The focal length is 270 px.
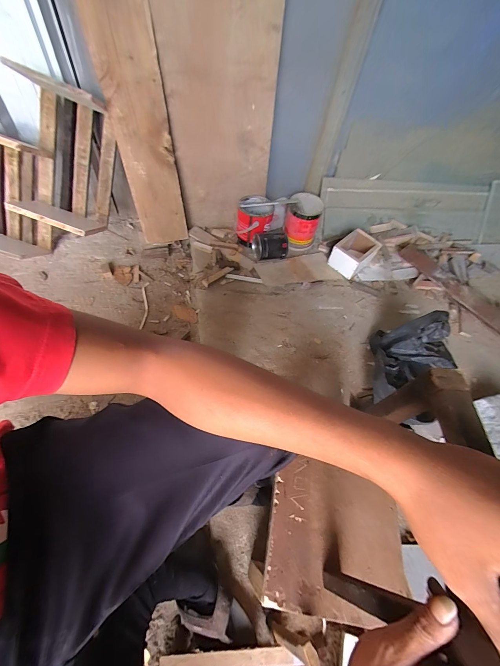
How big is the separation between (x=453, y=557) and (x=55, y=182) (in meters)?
1.345

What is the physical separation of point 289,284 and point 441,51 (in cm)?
97.1

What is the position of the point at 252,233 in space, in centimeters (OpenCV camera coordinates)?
(1.2, -41.7, 111.1)

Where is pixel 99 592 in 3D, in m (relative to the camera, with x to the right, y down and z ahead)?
(-0.176, 0.304, 0.312)

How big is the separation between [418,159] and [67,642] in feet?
5.590

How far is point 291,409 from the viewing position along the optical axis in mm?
218

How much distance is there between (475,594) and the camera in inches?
6.10

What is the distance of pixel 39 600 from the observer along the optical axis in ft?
0.962

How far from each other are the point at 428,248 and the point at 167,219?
3.964 feet

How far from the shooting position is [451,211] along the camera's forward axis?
1319 millimetres

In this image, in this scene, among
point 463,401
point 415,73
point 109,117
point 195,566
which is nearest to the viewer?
point 463,401

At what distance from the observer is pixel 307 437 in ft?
0.682

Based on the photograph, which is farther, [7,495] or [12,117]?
[12,117]

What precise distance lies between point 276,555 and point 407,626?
0.846 feet

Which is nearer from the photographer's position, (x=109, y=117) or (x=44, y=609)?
(x=44, y=609)

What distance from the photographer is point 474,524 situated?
157mm

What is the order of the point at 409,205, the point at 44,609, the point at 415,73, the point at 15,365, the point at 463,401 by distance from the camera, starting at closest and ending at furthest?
the point at 15,365, the point at 463,401, the point at 44,609, the point at 415,73, the point at 409,205

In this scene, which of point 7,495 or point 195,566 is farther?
point 195,566

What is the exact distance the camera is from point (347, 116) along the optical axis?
3.423 ft

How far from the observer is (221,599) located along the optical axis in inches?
19.91

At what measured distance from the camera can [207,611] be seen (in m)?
0.517

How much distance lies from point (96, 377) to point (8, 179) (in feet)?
4.003

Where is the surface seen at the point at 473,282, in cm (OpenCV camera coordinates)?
(99.5, -22.2, 118.3)
